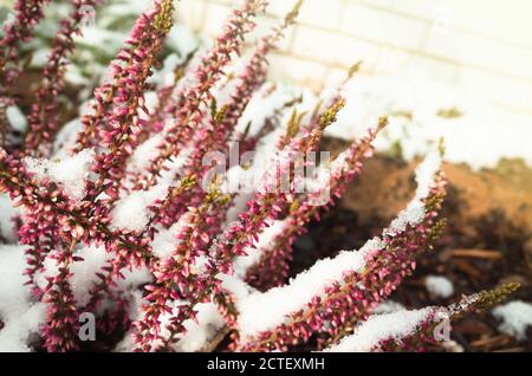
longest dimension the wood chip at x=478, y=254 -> 3.8 centimetres
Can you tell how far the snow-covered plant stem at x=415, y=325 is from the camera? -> 36.3 centimetres
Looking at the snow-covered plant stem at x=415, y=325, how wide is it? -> 1.9 centimetres
